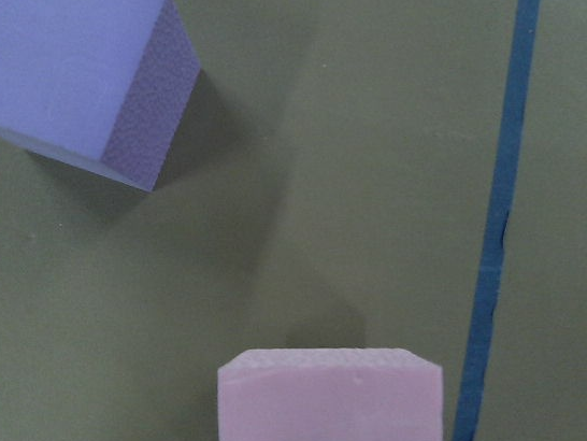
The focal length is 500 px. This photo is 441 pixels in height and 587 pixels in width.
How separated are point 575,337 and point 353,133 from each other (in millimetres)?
129

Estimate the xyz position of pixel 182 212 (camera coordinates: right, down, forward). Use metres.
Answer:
(-0.048, -0.003, 0.216)

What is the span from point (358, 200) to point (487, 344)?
82mm

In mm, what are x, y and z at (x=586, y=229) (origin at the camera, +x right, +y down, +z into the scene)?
(128, 4, 217)

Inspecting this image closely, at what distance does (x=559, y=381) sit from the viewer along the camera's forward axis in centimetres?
21.1

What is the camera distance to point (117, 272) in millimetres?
213

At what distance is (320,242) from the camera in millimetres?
215

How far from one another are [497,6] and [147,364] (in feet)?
0.724

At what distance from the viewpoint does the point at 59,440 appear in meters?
0.206

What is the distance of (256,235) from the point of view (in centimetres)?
21.6

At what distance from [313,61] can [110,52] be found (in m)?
0.095

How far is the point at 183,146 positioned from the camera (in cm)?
21.9

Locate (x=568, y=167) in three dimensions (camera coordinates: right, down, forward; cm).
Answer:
(12.1, -2.3, 22.0)

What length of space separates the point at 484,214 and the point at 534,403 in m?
0.083

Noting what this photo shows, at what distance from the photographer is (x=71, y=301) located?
21.2 centimetres

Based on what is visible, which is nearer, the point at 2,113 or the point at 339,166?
the point at 2,113

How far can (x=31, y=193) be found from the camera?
21.6 cm

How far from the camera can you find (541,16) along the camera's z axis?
226 millimetres

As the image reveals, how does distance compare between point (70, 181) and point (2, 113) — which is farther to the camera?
point (70, 181)

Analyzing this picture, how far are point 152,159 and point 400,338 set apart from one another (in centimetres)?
12.7

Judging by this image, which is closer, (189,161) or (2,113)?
(2,113)
